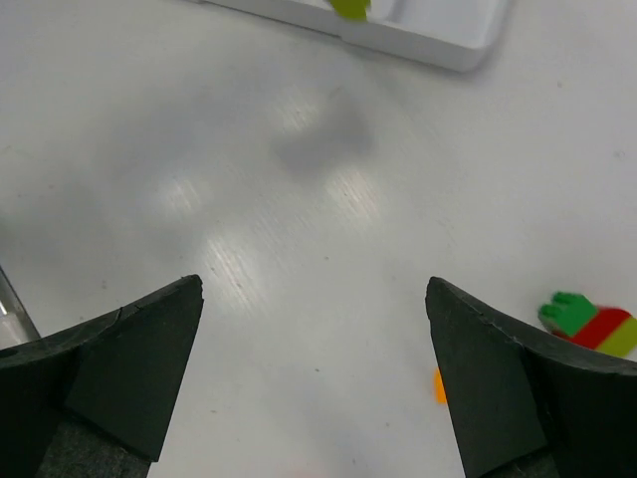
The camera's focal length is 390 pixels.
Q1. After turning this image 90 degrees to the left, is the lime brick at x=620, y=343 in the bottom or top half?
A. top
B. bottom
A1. A

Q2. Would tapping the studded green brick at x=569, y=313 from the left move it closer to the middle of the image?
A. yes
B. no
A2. B

